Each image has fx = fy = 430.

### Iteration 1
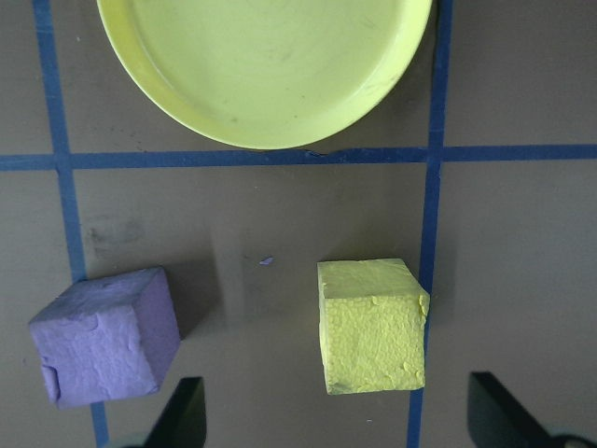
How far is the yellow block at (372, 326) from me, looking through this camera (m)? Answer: 0.242 meters

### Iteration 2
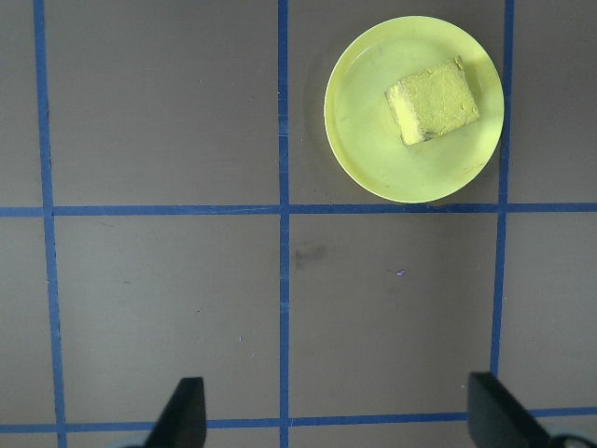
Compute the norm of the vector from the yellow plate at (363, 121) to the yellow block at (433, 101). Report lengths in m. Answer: 0.080 meters
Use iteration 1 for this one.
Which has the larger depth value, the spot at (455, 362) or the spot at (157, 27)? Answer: the spot at (455, 362)
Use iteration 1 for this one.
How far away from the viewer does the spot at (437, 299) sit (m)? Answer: 0.307 meters
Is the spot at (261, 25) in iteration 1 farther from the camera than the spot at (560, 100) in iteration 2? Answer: no
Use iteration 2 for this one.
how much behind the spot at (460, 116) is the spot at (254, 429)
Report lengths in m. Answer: 0.091 meters
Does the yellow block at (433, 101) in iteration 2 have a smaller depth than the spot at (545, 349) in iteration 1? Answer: no
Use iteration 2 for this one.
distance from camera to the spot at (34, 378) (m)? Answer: 0.462 meters
